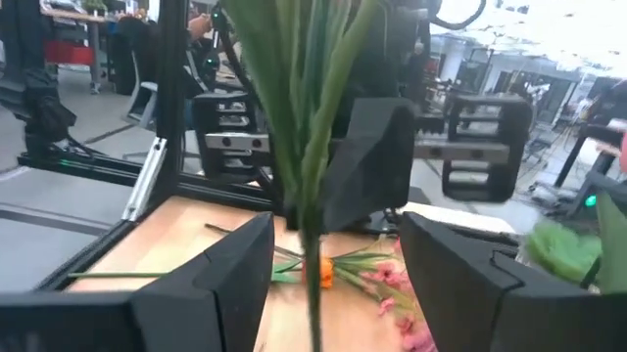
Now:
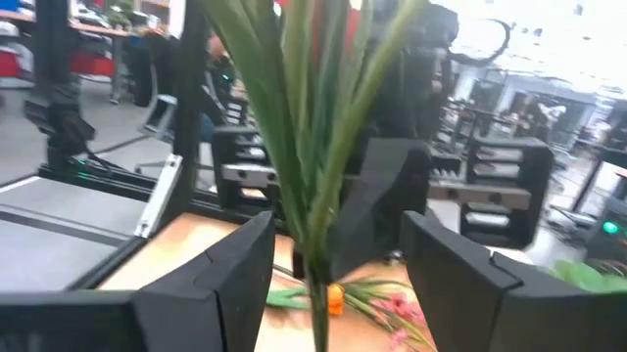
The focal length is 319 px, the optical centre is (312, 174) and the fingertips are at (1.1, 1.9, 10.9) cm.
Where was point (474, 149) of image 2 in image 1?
[457, 110]
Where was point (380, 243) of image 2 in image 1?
[369, 199]
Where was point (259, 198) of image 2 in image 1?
[244, 167]
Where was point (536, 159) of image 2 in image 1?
[515, 115]
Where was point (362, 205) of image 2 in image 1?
[350, 162]
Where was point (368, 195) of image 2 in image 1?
[356, 152]
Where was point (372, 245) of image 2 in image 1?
[362, 201]
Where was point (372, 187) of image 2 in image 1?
[359, 145]
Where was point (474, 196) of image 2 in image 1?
[456, 153]
